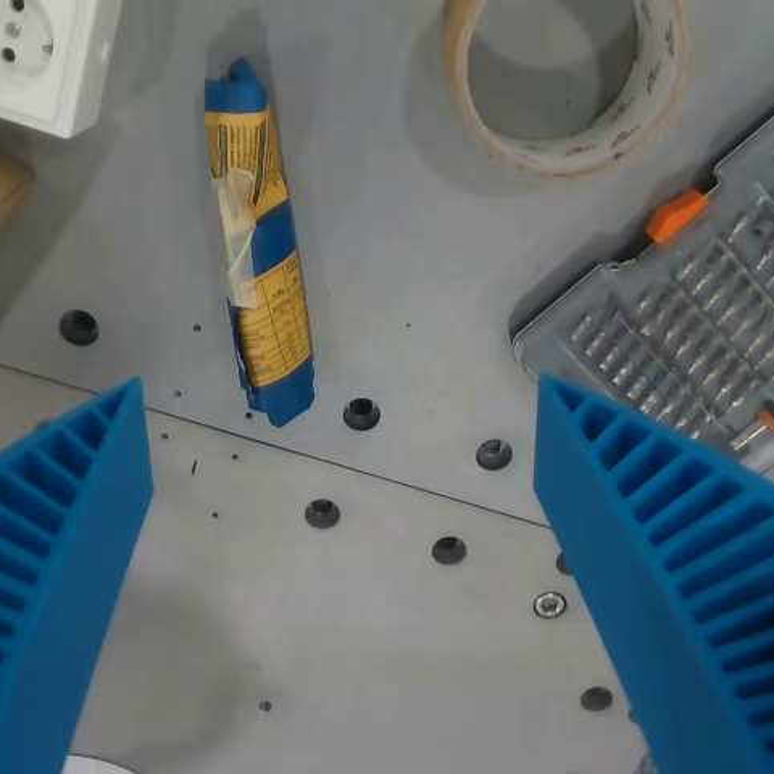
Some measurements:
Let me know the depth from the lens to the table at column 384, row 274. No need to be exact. The table has a depth from the camera of 45 cm.
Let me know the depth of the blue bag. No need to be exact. The blue bag has a depth from the camera of 41 cm.
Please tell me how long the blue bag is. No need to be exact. The object referred to as the blue bag is roughly 16 cm long.
